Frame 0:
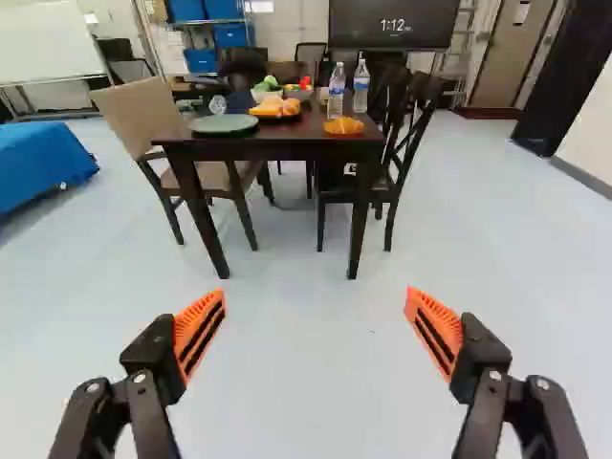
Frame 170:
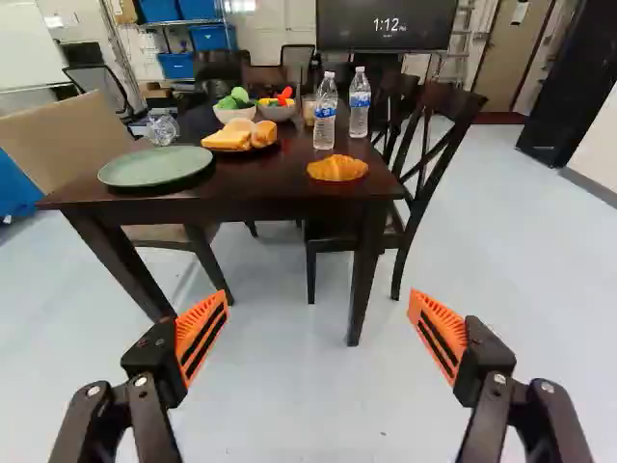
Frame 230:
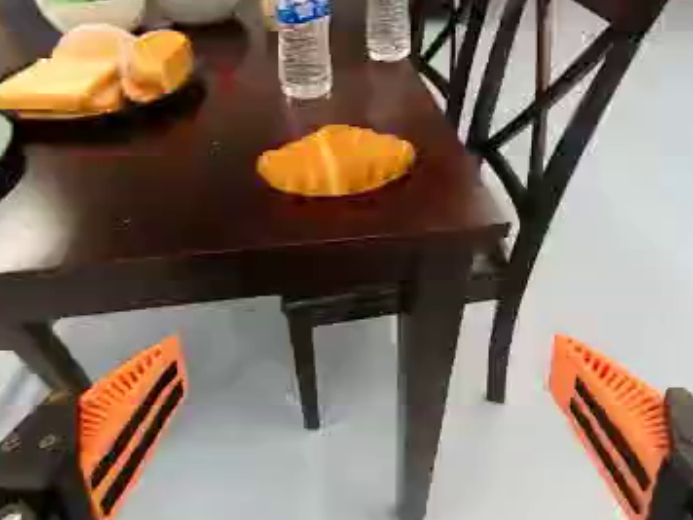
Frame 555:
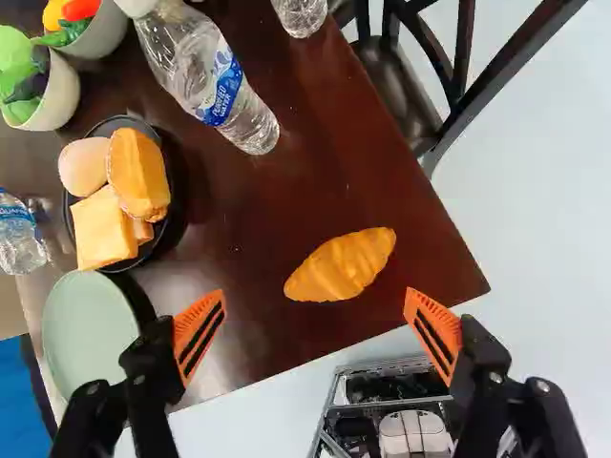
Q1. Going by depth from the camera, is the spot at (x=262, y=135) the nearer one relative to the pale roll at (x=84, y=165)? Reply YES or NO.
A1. YES

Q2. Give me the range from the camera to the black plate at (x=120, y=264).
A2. roughly 36.7 cm

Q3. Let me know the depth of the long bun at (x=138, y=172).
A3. roughly 31.1 cm

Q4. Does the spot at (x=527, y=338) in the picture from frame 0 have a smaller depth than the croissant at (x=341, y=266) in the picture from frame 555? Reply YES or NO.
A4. NO

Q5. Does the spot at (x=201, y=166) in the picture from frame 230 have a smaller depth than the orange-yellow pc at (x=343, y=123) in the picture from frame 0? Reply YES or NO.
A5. YES

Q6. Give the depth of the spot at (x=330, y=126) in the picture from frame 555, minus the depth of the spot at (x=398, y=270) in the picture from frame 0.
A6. -96.3 cm

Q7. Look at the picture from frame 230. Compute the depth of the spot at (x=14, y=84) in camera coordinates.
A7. roughly 53.8 cm

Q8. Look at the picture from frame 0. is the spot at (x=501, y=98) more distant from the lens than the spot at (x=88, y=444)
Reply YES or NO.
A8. YES

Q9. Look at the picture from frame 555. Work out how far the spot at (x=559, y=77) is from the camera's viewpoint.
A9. roughly 79.2 cm

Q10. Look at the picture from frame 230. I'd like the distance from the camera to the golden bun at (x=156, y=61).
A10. roughly 54.7 cm

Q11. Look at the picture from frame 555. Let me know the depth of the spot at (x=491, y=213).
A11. roughly 88.1 cm

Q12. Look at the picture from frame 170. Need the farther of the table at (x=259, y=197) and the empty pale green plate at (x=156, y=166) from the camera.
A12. the empty pale green plate

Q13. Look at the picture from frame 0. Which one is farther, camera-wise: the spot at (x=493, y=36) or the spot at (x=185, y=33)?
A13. the spot at (x=493, y=36)

